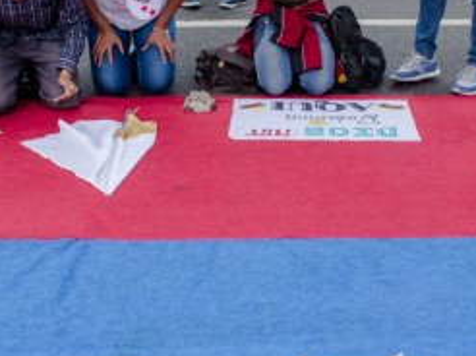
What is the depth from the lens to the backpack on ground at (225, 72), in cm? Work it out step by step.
Edges: (194, 69), (254, 69)
Physical span across the view: about 34.1 cm
Span in the image = 254 - 194 = 60 px
Focal length: about 1010 px
Distance from the camera = focal length * physical span / span in the image = 1010 * 34.1 / 60 = 574.0 cm
